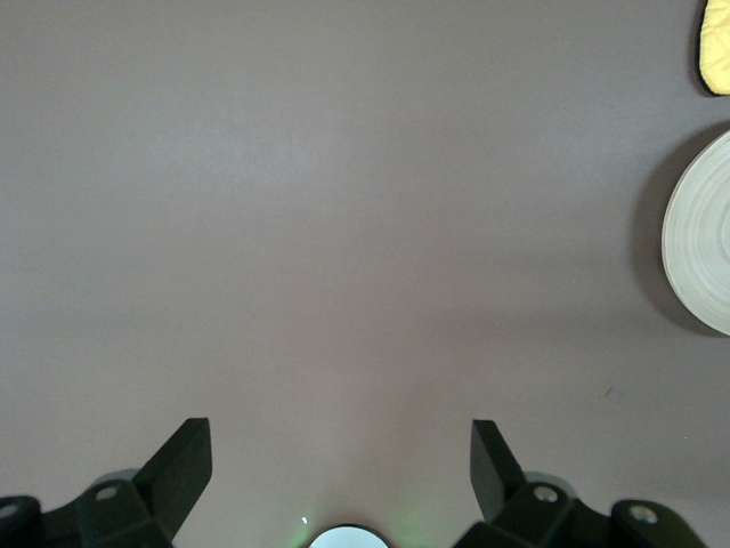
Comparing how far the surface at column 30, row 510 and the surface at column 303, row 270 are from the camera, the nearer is the surface at column 30, row 510.
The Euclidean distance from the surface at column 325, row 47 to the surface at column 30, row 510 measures 60.8 centimeters.
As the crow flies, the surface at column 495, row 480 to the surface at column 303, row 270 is 54.3 centimeters.
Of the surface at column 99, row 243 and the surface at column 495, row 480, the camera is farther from the surface at column 99, row 243.
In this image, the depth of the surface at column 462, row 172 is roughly 60.6 centimeters.
